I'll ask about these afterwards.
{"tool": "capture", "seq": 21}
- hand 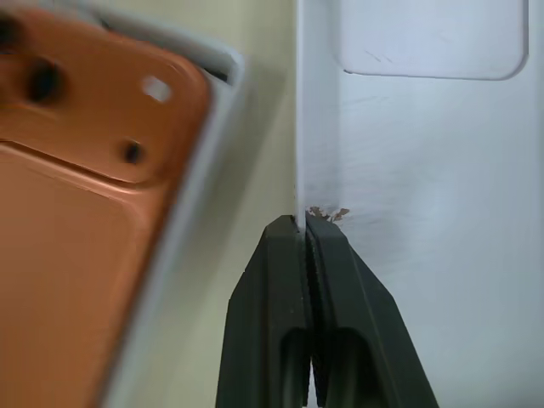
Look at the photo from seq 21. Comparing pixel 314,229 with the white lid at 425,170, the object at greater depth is the white lid at 425,170.
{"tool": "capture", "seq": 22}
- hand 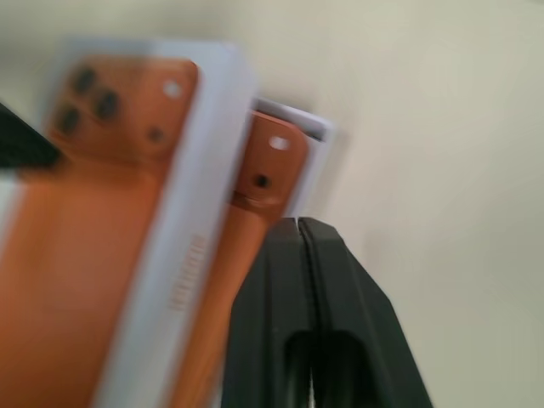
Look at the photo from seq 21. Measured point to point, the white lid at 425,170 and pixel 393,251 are 0.029 m apart.
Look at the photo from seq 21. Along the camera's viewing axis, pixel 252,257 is 0.076 m out.
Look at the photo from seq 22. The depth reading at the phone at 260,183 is 0.143 m.
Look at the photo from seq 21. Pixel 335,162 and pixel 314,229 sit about 0.039 m from each other.
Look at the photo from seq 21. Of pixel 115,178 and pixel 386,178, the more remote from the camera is pixel 386,178.
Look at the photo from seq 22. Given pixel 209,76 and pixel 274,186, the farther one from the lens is pixel 274,186.
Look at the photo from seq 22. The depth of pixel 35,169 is 0.109 m.
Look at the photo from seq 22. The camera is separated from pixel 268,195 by 0.142 m.
